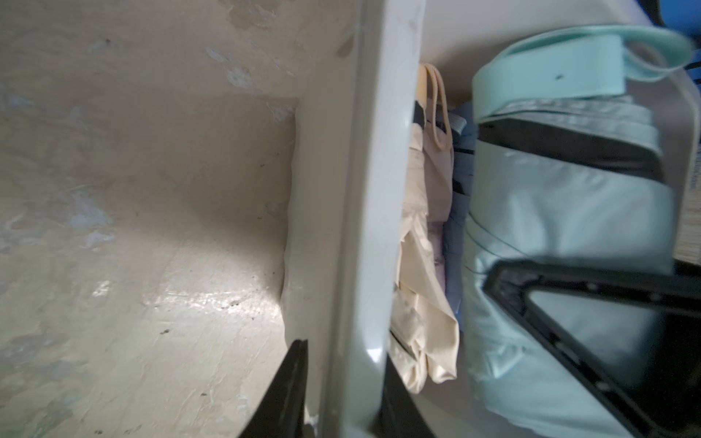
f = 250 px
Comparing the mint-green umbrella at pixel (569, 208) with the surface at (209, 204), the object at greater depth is the surface at (209, 204).
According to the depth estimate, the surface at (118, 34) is 0.139 metres from the camera.
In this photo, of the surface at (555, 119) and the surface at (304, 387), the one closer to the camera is the surface at (304, 387).
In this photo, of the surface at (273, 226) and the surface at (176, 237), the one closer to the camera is the surface at (176, 237).
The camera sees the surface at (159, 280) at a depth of 0.160 metres.
